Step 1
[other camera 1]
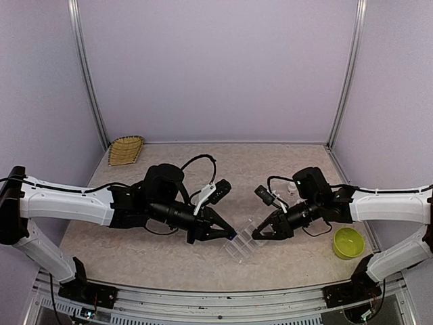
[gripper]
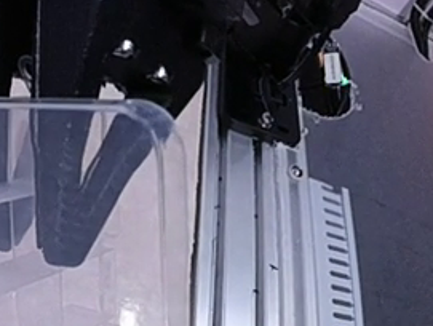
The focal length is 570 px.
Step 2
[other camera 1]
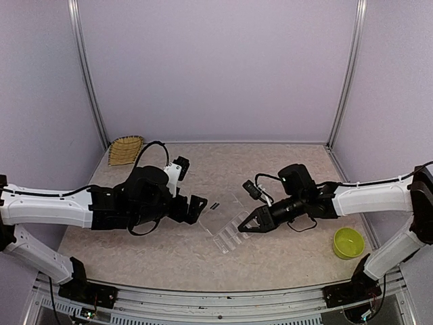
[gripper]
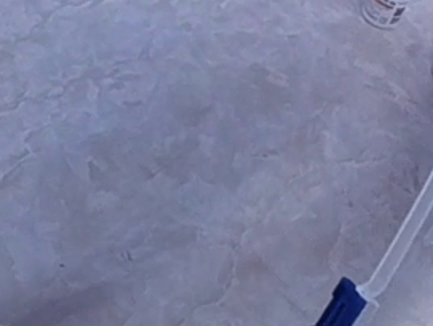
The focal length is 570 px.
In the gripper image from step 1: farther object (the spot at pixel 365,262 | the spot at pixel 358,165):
spot at pixel 358,165
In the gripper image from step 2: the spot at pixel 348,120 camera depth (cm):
38
